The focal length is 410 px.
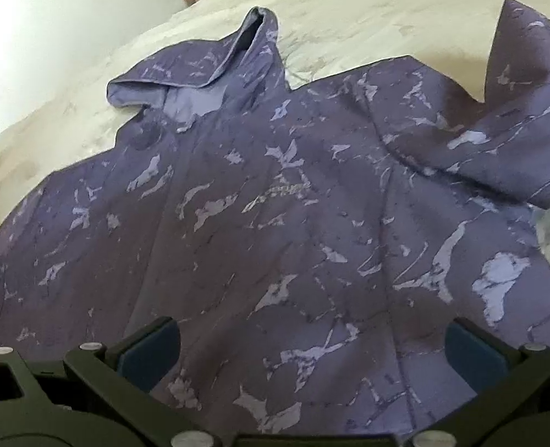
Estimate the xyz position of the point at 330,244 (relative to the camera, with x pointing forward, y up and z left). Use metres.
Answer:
(0.211, -0.011, -0.029)

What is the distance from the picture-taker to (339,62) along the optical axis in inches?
15.89

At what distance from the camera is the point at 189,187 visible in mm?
309

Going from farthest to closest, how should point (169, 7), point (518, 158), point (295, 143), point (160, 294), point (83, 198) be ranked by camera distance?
point (169, 7) > point (83, 198) > point (295, 143) > point (160, 294) > point (518, 158)

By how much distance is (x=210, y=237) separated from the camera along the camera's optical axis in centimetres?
25.7

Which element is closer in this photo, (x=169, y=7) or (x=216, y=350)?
(x=216, y=350)

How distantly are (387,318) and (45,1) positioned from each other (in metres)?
1.560

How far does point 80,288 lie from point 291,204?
15.7cm

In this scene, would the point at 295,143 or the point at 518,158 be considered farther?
the point at 295,143

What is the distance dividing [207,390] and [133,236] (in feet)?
0.497

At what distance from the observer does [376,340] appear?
0.525 ft

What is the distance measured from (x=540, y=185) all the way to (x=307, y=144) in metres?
0.166

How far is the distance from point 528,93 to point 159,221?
0.814 feet

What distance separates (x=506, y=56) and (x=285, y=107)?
0.184 m

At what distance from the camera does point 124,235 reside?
0.956 ft

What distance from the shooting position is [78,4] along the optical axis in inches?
48.57

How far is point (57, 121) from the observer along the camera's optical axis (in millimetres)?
599

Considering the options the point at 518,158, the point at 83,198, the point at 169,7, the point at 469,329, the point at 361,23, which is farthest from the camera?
the point at 169,7

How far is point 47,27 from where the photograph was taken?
118.8 centimetres

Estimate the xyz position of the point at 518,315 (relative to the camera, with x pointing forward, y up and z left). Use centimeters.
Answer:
(13.6, -3.6, -9.4)

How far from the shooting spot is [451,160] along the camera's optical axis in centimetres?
18.8

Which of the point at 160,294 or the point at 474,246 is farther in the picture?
the point at 160,294

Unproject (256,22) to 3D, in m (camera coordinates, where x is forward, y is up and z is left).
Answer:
(0.393, 0.209, 0.023)
